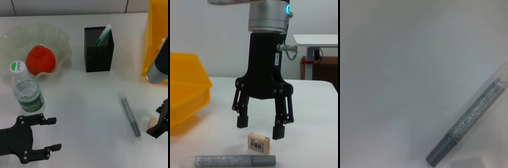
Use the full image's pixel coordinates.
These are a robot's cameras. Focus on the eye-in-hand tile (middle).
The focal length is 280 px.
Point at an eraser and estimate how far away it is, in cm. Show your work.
Position in the image: (258, 143)
Edges: (248, 139), (270, 147)
Span in the image = √((270 - 248)² + (147 - 139)²) = 23 px
Physical span ≈ 3.4 cm
Distance = focal length × physical span / span in the image = 280 × 3.4 / 23 = 41.4 cm
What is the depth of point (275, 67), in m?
0.357
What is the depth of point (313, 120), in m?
0.526
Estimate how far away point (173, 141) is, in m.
0.460
